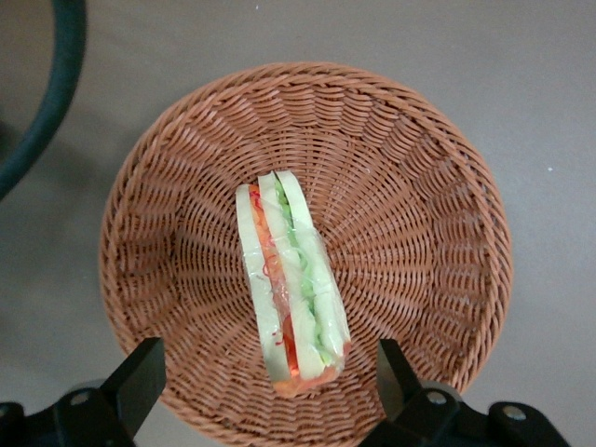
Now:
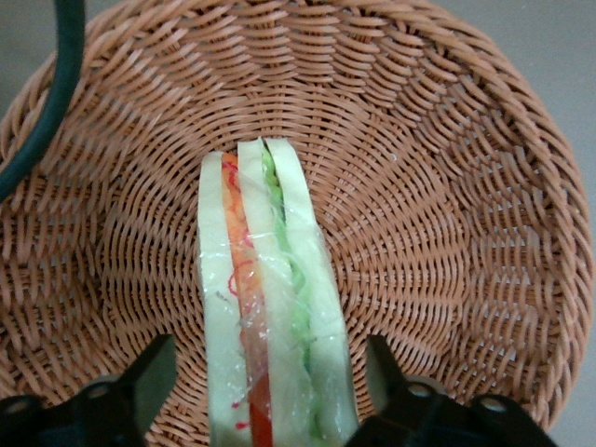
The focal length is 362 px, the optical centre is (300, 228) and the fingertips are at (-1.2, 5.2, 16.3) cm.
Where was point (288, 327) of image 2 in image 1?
[299, 290]
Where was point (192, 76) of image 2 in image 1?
[222, 136]
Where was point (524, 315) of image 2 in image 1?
[471, 271]
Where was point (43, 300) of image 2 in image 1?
[145, 295]
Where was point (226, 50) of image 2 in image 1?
[243, 117]
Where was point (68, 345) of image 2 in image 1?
[163, 324]
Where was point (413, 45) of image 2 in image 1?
[364, 100]
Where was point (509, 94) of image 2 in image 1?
[432, 125]
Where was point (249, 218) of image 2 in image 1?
[270, 228]
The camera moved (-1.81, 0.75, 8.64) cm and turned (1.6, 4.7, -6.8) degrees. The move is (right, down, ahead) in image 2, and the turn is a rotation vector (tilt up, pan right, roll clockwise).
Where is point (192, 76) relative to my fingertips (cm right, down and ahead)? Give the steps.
Same point in image 1: (222, 136)
Lens distortion: small
With the camera's turn undone = (222, 136) rotated by (-1.6, -4.7, 6.8) degrees = (202, 134)
Parallax in y = 134 − 76 = 58 px
Pixels from centre = 134 − 228 = -94 px
Depth = (focal length × move down − pixels from centre × move ahead) ÷ parallax = (362 × 0.75 − (-94) × 8.64) ÷ 58 = (271.5 − (-812.16)) ÷ 58 = 1083.66 ÷ 58 = 18.7 cm
Right of the camera = (x − centre x) × depth ÷ focal length = (192 − 300) × 18.7 ÷ 362 = -5.6 cm
Down from the camera = (y − centre y) × depth ÷ focal length = (76 − 228) × 18.7 ÷ 362 = -7.9 cm
From the fingertips = (right, down, depth) − fingertips = (-5.6, -7.9, 18.7) − (-1.2, 5.2, 16.3) = (-4.4, -13.1, 2.4) cm
Is that point where the fingertips would close? no
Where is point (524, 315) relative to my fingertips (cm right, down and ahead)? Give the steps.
Same point in image 1: (471, 271)
Lens distortion: small
With the camera's turn undone = (471, 271) rotated by (-1.6, -4.7, 6.8) degrees = (430, 297)
Parallax in x = 430 − 524 = -94 px
Pixels from centre = 430 − 300 = 130 px
Depth = (focal length × move right − pixels from centre × move ahead) ÷ parallax = (362 × (-1.81) − 130 × 8.64) ÷ (-94) = (-655.22 − 1123.2) ÷ (-94) = -1778.42 ÷ (-94) = 18.9 cm
Right of the camera = (x − centre x) × depth ÷ focal length = (524 − 300) × 18.9 ÷ 362 = 11.7 cm
Down from the camera = (y − centre y) × depth ÷ focal length = (315 − 228) × 18.9 ÷ 362 = 4.5 cm
From the fingertips = (right, down, depth) − fingertips = (11.7, 4.5, 18.9) − (-1.2, 5.2, 16.3) = (12.9, -0.7, 2.6) cm
Is that point where the fingertips would close? no
